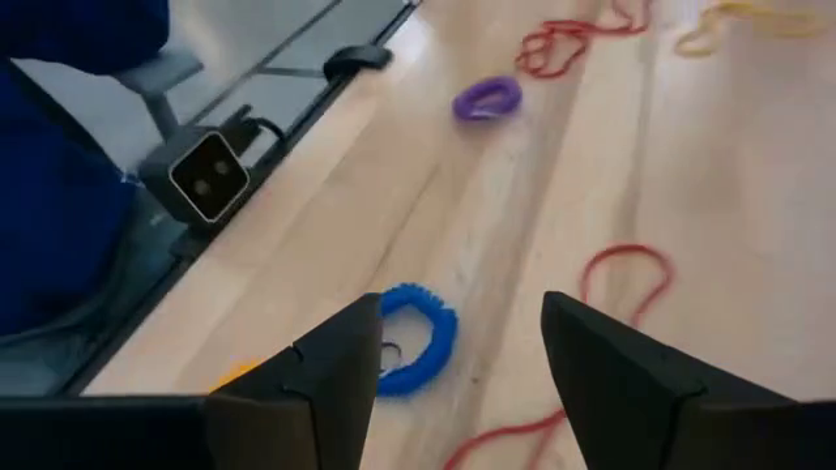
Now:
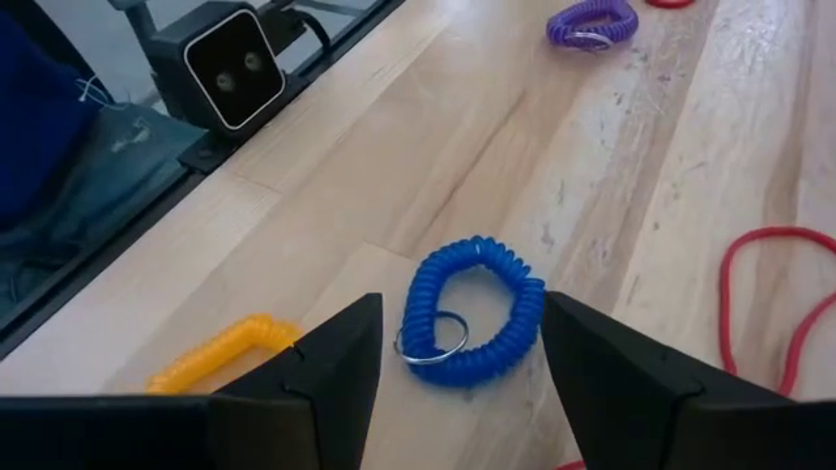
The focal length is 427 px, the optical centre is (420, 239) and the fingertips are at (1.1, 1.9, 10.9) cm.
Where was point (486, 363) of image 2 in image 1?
[415, 376]
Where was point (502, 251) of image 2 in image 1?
[423, 291]
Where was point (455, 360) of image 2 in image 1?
[392, 376]
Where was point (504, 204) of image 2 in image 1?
[426, 253]
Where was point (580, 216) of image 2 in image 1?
[483, 254]
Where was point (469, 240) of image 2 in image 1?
[398, 287]
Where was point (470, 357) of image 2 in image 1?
[403, 372]
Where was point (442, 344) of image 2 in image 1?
[384, 365]
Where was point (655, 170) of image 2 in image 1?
[536, 213]
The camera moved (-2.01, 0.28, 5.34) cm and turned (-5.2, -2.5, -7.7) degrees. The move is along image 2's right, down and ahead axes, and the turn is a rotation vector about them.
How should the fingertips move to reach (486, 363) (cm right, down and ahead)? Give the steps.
Match in image 1: (415, 376)
Lens distortion: small
Corrected for the turn = (415, 376) rotated by (5.2, 2.5, 7.7) degrees = (418, 334)
Parallax in x = 418 - 486 = -68 px
Pixels from centre = 418 - 420 = -2 px
Depth = (focal length * move right - pixels from centre * move ahead) / parallax = (427 * (-2.01) - (-2) * 5.34) / (-68) = (-858.27 - (-10.68)) / (-68) = -847.59 / (-68) = 12.5 cm
Right of the camera = (x - centre x) * depth / focal length = (486 - 420) * 12.5 / 427 = 1.9 cm
Down from the camera = (y - centre y) * depth / focal length = (363 - 239) * 12.5 / 427 = 3.6 cm
Offset = (right, down, depth) - fingertips = (1.9, 3.6, 12.5) - (1.1, 1.9, 10.9) = (0.8, 1.7, 1.6) cm
Would closing now pinch that exact spot? no
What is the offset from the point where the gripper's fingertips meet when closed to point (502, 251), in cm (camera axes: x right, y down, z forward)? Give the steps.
Match in image 1: (423, 291)
Lens distortion: small
Corrected for the turn = (423, 291) rotated by (5.2, 2.5, 7.7) degrees = (437, 253)
Parallax in x = 437 - 502 = -65 px
Pixels from centre = 437 - 420 = 17 px
Depth = (focal length * move right - pixels from centre * move ahead) / parallax = (427 * (-2.01) - 17 * 5.34) / (-65) = (-858.27 - 90.78) / (-65) = -949.05 / (-65) = 14.6 cm
Right of the camera = (x - centre x) * depth / focal length = (502 - 420) * 14.6 / 427 = 2.8 cm
Down from the camera = (y - centre y) * depth / focal length = (251 - 239) * 14.6 / 427 = 0.4 cm
Offset = (right, down, depth) - fingertips = (2.8, 0.4, 14.6) - (1.1, 1.9, 10.9) = (1.7, -1.5, 3.7) cm
Would closing now pinch that exact spot? no
